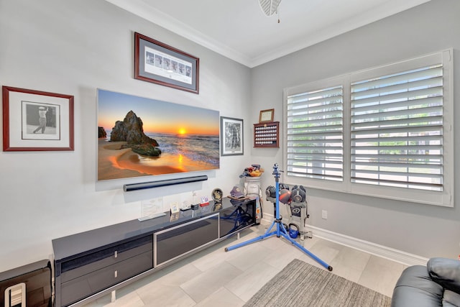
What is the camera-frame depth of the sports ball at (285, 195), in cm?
278.9
